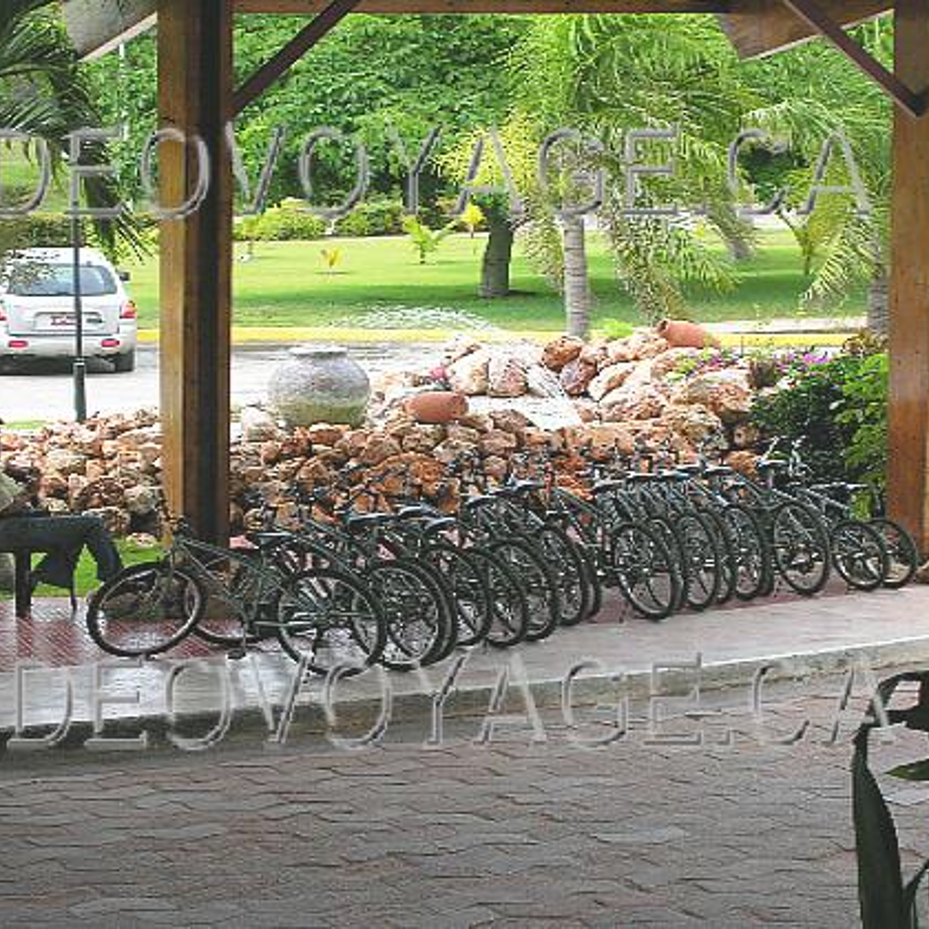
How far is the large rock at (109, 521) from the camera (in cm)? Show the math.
Opposite edges: (88, 508), (125, 535)
Real span ~ 35.3 cm
Span in pixels = sqrt((125 - 88)**2 + (535 - 508)**2) = 46 px
Focal length ~ 2130 px
Depth = focal length * real span / span in pixels = 2130 * 35.3 / 46 = 1634.5 cm
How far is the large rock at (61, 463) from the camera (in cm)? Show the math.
Opposite edges: (44, 459), (85, 461)
Real span ~ 33.7 cm
Span in pixels = sqrt((85 - 44)**2 + (461 - 459)**2) = 41 px
Depth = focal length * real span / span in pixels = 2130 * 33.7 / 41 = 1750.8 cm
